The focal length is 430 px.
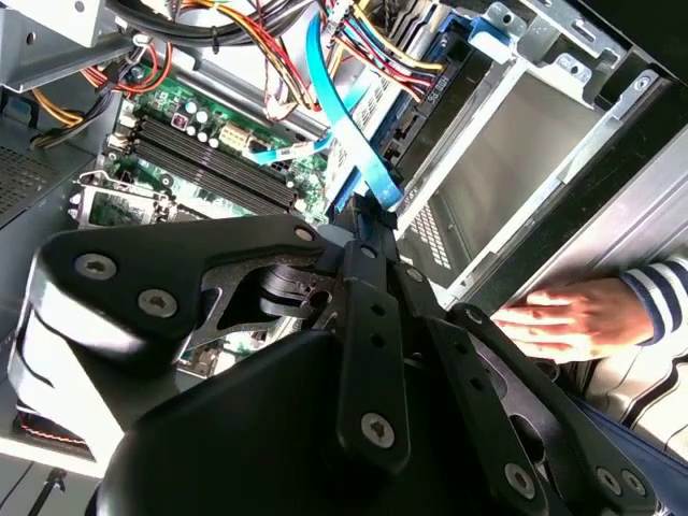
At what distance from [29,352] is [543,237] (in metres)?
0.20

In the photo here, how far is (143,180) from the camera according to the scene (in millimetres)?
356

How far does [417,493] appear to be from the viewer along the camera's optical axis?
6.5cm

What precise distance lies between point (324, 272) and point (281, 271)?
12mm

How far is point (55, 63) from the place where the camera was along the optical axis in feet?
0.69

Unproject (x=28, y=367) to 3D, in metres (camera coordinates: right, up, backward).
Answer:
(-0.056, -0.020, -0.075)

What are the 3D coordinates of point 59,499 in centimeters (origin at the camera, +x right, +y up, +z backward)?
(-76.3, -65.8, -113.5)

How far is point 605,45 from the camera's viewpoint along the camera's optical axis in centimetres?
15.8

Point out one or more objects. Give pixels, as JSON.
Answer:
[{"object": "light-blue ribbon cable", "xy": [344, 129]}]

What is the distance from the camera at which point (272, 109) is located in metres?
0.32

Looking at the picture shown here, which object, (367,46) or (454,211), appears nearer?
(367,46)

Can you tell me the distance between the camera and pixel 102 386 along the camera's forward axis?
0.07 meters

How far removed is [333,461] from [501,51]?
0.16 meters

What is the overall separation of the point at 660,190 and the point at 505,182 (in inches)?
8.32

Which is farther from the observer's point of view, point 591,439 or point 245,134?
point 245,134

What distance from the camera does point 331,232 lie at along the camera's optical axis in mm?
129

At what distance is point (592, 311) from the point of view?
404mm
